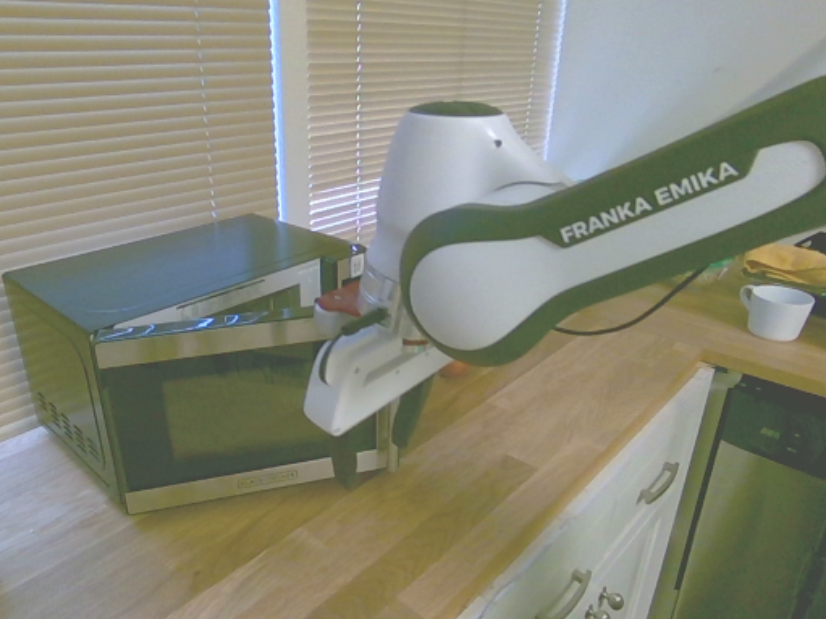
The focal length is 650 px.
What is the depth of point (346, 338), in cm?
49.1
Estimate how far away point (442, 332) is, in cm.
38.6
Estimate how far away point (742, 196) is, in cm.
29.8
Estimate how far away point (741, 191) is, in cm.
29.8
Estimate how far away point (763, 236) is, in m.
0.301
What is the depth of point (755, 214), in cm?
29.8
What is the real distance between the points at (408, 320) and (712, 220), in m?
0.242
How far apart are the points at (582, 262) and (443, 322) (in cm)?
8.4
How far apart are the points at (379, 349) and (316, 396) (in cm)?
6.2
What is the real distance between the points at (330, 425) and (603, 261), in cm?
25.6
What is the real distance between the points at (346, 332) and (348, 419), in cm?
7.9
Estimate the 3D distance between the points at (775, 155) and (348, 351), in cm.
29.7
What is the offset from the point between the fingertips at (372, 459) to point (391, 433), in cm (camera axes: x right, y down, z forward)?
2.2, -2.1, 2.9
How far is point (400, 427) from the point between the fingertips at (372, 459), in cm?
4.5
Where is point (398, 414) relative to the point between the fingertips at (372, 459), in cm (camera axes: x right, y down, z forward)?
2.7, -4.3, 1.4
